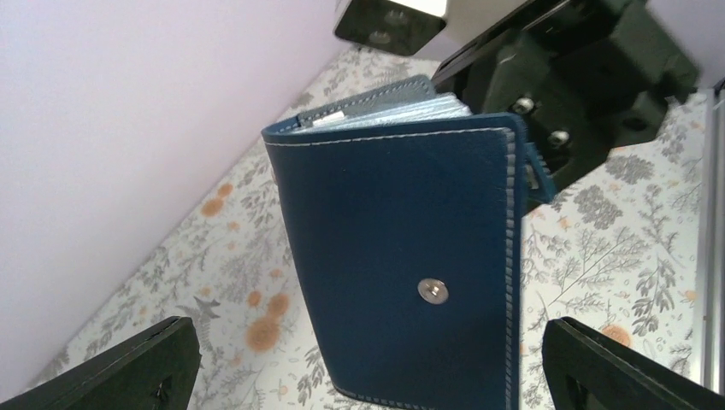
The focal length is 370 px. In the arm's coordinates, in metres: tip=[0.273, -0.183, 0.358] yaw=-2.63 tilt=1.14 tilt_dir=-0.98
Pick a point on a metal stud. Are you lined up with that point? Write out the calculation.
Metal stud: pixel (431, 288)
Spot straight below the gripper: (397, 387)
Error right in the picture ≈ 0.017 m
Error up in the picture ≈ 0.019 m
Picture right, in the arm's axes = (cos(yaw), sin(yaw)) = (cos(-2.63), sin(-2.63)) = (-0.872, -0.490)
Picture up, in the arm's axes = (-sin(yaw), cos(yaw)) = (0.490, -0.872)
Move = error right × picture right + error up × picture up = 0.017 × (-0.872, -0.490) + 0.019 × (0.490, -0.872) = (-0.006, -0.025) m
Target = tip + move = (0.273, -0.183) + (-0.006, -0.025) = (0.267, -0.208) m
Length of the move = √((-0.006)² + (-0.025)²) = 0.026 m
Lined up (within 0.02 m)? 0.026 ≥ 0.02, so no
